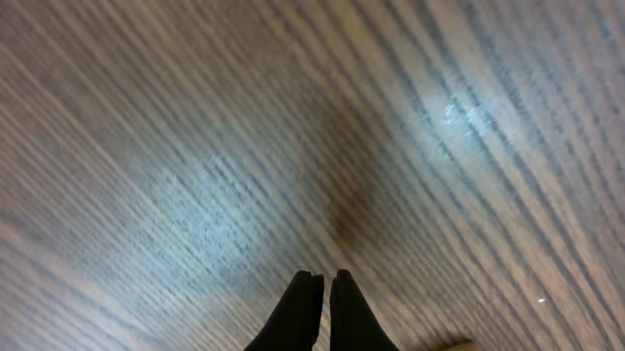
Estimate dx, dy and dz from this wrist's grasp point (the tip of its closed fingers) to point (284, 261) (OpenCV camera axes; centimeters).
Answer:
(-1.0, -0.2, 2.2)

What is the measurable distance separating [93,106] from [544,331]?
0.592ft

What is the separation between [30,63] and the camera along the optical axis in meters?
0.098

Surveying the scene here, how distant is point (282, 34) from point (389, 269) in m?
0.086

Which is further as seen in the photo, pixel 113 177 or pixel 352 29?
pixel 113 177

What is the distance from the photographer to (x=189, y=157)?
0.105m

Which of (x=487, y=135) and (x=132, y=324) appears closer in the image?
(x=487, y=135)

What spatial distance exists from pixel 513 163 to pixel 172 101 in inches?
4.25

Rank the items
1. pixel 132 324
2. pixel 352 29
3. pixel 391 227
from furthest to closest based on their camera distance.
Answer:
pixel 132 324 > pixel 391 227 > pixel 352 29

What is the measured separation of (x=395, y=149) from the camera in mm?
99

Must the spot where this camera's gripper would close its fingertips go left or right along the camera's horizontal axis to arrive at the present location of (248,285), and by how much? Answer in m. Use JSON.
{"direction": "left", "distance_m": 0.024}

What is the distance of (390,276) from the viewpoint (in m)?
0.116

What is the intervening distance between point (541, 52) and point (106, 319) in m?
0.186

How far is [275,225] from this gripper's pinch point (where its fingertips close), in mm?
27

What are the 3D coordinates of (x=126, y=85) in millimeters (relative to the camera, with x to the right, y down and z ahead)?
(-58, -28, 98)

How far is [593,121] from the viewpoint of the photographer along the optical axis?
91 mm

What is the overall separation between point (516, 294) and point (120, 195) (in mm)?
148

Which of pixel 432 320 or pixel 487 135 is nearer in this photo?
pixel 487 135

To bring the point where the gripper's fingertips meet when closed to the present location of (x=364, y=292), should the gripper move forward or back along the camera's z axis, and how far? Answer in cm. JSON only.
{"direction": "forward", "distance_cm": 2.5}

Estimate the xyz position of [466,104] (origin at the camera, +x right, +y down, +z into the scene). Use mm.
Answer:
(45, -21, 93)

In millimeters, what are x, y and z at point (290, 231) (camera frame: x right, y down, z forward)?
(-8, 20, 112)

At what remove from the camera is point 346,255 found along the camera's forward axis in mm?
114

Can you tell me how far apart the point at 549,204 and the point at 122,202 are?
0.146 metres

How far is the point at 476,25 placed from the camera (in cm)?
8.5

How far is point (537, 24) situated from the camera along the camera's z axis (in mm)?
84

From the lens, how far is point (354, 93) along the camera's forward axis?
9.4 cm

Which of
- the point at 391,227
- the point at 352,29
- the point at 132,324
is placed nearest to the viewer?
the point at 352,29
